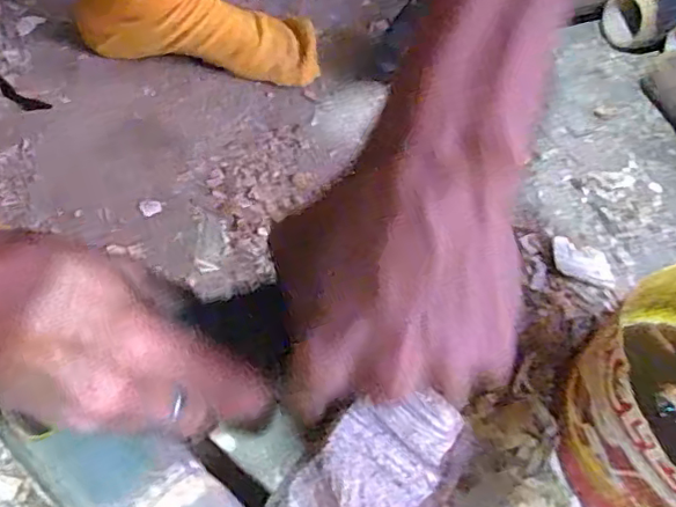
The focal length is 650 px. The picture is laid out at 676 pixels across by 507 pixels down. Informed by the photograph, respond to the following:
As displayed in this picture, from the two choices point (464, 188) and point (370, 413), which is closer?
point (464, 188)

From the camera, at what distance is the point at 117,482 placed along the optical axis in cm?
29.2

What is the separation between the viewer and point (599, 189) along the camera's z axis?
542mm

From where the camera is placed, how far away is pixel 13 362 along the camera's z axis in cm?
23.4

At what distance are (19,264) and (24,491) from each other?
0.188 metres

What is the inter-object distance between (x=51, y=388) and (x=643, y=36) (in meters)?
0.601

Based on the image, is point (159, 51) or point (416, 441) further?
point (159, 51)

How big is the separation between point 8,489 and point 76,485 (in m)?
0.098

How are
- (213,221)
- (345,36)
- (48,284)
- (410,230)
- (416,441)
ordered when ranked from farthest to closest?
(345,36) > (213,221) > (416,441) > (48,284) > (410,230)

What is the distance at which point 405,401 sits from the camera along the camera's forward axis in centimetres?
36.1

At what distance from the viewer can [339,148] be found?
0.527 meters

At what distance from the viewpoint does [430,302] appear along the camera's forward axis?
8.51 inches

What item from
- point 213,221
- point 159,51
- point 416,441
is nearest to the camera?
point 416,441

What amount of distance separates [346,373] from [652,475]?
196 mm

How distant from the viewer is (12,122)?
500 millimetres

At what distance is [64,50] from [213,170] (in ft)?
0.628

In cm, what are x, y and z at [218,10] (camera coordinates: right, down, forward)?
(-10.3, -20.9, 53.2)

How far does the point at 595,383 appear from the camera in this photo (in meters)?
0.370

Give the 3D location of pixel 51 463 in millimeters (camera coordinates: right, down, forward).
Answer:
(-131, 94, 302)

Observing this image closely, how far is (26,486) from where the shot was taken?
365 millimetres

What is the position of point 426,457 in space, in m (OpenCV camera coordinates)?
(0.043, 0.101, 0.353)

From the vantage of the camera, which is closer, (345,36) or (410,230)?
(410,230)

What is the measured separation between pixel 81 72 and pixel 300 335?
426mm
